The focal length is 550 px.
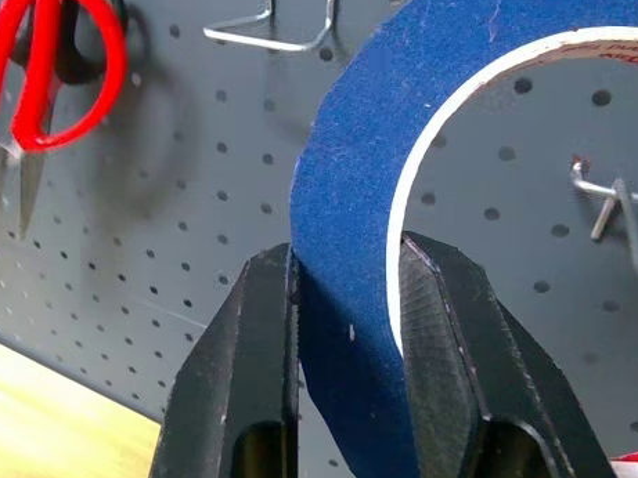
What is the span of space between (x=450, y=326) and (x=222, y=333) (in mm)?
30

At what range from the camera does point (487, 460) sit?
0.063 metres

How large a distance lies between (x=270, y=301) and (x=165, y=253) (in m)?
0.245

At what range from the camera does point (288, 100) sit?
0.761 feet

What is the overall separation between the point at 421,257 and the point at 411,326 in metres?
0.011

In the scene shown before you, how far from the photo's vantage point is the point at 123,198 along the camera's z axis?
0.986 feet

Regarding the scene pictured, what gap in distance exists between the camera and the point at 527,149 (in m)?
0.200

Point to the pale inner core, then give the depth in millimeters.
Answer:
[507,67], 94 millimeters

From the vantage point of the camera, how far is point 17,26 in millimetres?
212

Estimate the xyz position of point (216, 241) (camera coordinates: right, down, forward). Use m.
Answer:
(-0.054, 0.001, 0.287)

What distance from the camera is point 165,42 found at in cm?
24.3

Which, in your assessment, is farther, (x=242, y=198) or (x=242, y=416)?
(x=242, y=198)

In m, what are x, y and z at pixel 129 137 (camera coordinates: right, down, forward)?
(-0.098, -0.053, 0.277)

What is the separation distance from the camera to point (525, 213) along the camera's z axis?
21.1 centimetres

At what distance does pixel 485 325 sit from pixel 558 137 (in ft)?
0.476

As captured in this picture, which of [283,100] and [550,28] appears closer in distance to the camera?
[550,28]

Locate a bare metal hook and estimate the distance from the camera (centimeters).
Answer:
(617, 202), 19.4 centimeters

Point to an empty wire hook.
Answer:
[263, 42]

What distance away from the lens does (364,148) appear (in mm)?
96
